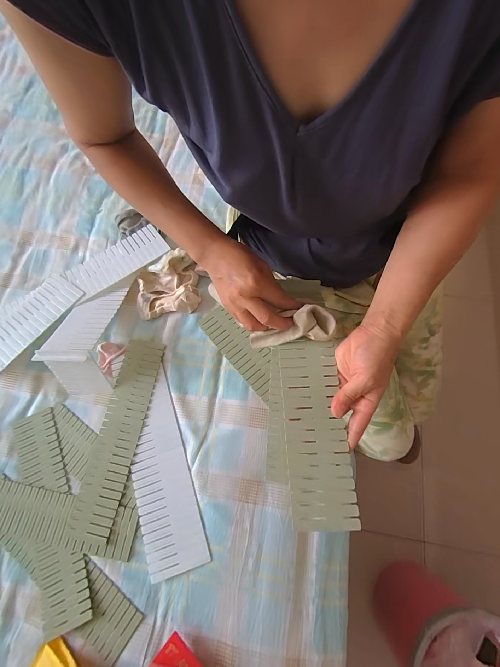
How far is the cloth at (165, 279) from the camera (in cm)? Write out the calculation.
Opposite edges: (170, 250), (170, 313)
Real size ≈ 12.3 cm
Apparent size = 313 - 250 = 63 px
Focal length ≈ 280 px
Depth = focal length · real size / apparent size = 280 · 12.3 / 63 = 54.7 cm
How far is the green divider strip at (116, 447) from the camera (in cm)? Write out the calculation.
Opposite edges: (147, 341), (82, 550)
Real size ≈ 37.0 cm
Apparent size = √((147 - 82)² + (550 - 341)²) = 219 px
Depth = focal length · real size / apparent size = 280 · 37.0 / 219 = 47.3 cm
